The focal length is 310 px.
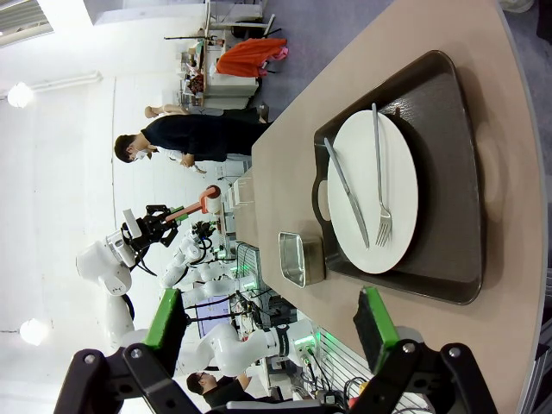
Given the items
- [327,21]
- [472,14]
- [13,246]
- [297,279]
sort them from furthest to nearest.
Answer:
[13,246] → [327,21] → [297,279] → [472,14]

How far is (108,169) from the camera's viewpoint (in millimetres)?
3673

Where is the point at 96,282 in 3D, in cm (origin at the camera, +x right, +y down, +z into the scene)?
(-50.9, 19.6, 76.2)

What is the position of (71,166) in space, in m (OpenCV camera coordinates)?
(-2.746, -0.608, 3.506)

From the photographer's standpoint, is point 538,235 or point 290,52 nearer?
point 538,235

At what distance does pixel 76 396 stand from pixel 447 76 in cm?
41.9

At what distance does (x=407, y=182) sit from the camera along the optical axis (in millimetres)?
392

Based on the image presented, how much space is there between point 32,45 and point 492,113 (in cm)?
471.9

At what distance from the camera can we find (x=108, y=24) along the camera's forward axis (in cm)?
298.8

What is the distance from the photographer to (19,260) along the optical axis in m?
3.233

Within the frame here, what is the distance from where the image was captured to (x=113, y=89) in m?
3.673

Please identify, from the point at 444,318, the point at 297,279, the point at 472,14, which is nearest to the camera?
the point at 472,14

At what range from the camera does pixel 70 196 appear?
350.6 cm

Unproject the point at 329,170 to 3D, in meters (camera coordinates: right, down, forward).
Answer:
(0.100, -0.082, 0.598)

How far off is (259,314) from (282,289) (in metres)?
1.329

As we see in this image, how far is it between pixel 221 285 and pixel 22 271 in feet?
10.682

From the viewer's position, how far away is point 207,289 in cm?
221.9

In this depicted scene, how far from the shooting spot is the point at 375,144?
0.443 metres

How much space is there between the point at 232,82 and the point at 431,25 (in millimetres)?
3852

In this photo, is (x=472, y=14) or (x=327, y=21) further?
(x=327, y=21)

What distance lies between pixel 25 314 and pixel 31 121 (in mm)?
2725

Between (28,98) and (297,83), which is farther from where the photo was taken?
(28,98)

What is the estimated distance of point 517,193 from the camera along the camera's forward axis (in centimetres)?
24.8
